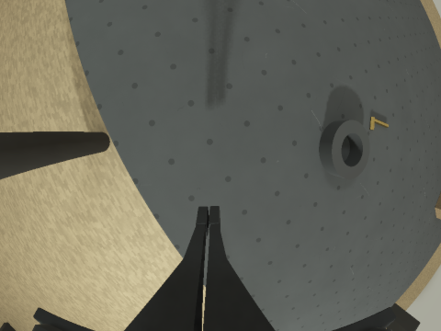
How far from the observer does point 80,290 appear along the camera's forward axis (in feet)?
2.832

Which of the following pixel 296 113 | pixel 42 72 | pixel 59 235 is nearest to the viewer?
pixel 296 113

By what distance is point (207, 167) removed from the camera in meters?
0.158

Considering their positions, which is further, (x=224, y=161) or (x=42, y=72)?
(x=42, y=72)

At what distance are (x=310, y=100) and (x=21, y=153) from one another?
0.485 m

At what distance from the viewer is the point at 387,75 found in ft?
0.595

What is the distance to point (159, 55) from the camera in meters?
0.138

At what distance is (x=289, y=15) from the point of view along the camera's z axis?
150 mm

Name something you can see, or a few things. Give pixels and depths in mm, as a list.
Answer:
- hex key (377, 122): 180 mm

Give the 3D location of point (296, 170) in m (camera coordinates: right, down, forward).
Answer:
(0.068, 0.005, 0.173)

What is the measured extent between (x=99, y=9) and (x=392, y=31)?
1.240 ft

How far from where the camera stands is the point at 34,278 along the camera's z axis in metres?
0.791

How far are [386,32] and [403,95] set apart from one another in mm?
96

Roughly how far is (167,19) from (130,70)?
5.4 cm

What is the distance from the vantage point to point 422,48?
195 mm

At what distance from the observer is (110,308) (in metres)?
0.914

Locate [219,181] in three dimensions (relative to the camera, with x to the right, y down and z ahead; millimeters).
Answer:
(-1, 13, 161)
